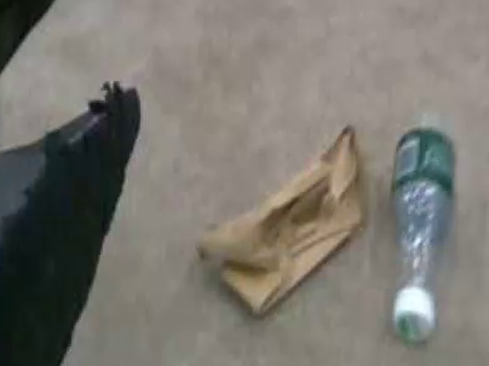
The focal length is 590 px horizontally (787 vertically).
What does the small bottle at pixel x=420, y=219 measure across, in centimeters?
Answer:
approx. 4.5 centimeters
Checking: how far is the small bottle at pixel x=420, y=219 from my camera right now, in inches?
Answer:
approx. 19.8 inches
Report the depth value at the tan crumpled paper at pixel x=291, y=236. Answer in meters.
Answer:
approx. 0.500 meters
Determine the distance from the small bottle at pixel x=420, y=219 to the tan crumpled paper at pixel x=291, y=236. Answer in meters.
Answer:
approx. 0.111 meters
